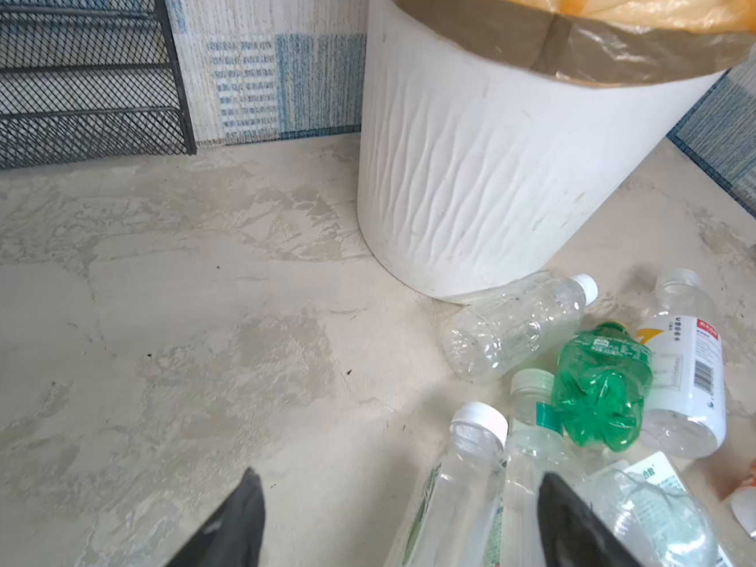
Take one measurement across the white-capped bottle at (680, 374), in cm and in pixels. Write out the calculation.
Actual size ≈ 17.9 cm
Edges: (674, 270), (686, 456)
Size in pixels = sqrt((686 - 674)^2 + (456 - 270)^2) = 186 px
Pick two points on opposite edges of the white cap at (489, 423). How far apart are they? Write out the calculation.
Actual size ≈ 3.6 cm
Edges: (459, 409), (507, 431)
Size in pixels = sqrt((507 - 459)^2 + (431 - 409)^2) = 53 px
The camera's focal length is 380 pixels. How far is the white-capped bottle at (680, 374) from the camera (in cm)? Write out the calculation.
Depth = focal length * actual size / size in pixels = 380 * 17.9 / 186 = 36.6 cm
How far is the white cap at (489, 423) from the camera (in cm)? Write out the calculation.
Depth = focal length * actual size / size in pixels = 380 * 3.6 / 53 = 25.8 cm
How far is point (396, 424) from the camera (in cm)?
30.9
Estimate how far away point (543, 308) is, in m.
0.333
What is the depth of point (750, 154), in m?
0.631
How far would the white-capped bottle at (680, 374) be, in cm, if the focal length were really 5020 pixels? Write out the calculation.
Depth = focal length * actual size / size in pixels = 5020 * 17.9 / 186 = 483.1 cm
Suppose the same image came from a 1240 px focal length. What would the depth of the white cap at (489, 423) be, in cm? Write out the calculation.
Depth = focal length * actual size / size in pixels = 1240 * 3.6 / 53 = 84.2 cm
